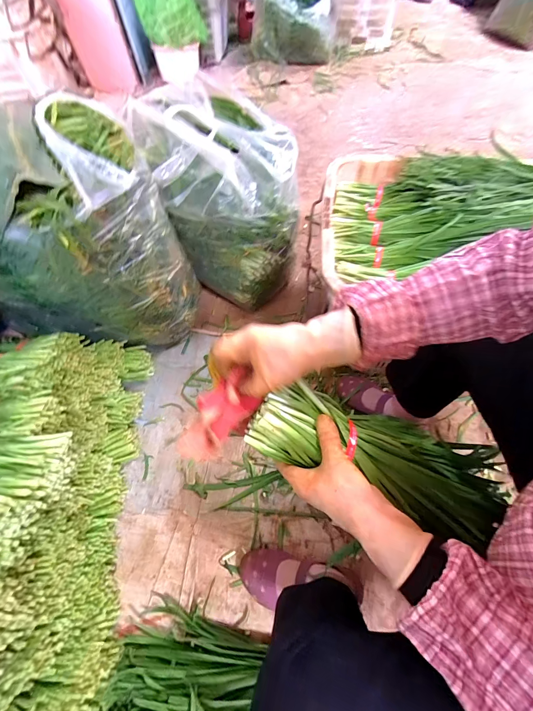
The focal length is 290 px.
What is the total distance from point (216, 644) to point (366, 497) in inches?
19.21

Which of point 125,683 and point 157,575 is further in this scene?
point 157,575

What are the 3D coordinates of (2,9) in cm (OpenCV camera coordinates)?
(-110.7, -145.2, 123.1)

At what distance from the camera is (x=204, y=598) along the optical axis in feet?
1.95

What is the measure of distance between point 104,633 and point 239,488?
0.34 meters

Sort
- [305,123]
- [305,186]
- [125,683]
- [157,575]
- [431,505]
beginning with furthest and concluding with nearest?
1. [305,123]
2. [305,186]
3. [157,575]
4. [125,683]
5. [431,505]

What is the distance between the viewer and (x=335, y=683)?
0.778 ft

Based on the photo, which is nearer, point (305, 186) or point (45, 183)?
point (45, 183)

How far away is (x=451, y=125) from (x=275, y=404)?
5.874 feet

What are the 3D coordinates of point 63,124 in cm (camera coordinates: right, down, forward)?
(-34.6, -39.3, 49.9)

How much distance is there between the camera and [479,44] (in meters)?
1.75

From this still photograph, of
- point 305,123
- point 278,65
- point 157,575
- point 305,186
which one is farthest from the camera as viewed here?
point 278,65

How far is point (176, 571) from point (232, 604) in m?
0.13

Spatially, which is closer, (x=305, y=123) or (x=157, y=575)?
(x=157, y=575)

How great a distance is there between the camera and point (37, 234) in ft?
1.55

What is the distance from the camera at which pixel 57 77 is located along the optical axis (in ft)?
4.92

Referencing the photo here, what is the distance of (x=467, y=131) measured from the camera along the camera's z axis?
1.40 m

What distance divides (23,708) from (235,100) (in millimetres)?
1260

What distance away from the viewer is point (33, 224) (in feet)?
1.56

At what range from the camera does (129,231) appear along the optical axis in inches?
22.47

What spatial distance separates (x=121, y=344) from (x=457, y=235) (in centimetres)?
80.9

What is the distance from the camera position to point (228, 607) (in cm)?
58.4

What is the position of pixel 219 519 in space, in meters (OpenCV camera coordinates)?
(-0.106, 0.369, 0.660)
